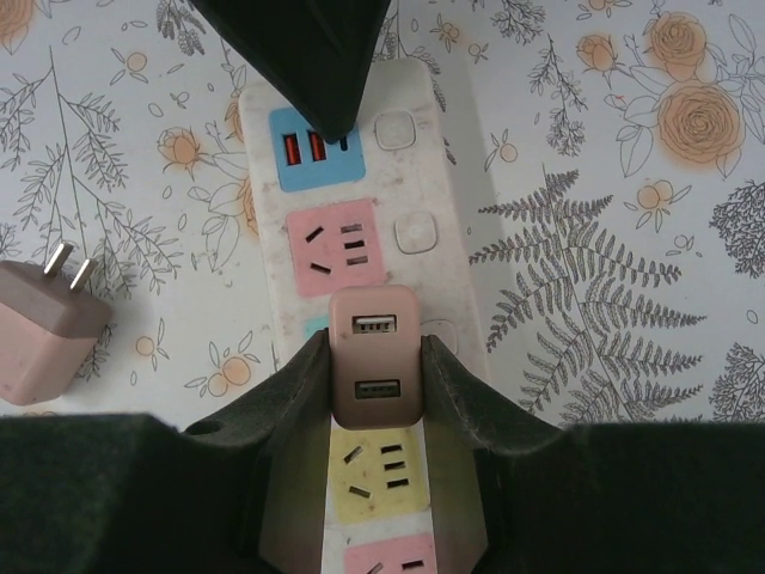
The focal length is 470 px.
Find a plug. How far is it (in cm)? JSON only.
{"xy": [375, 389], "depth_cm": 12.8}
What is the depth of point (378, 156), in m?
0.183
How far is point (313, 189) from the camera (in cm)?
18.2
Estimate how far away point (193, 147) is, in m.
0.215
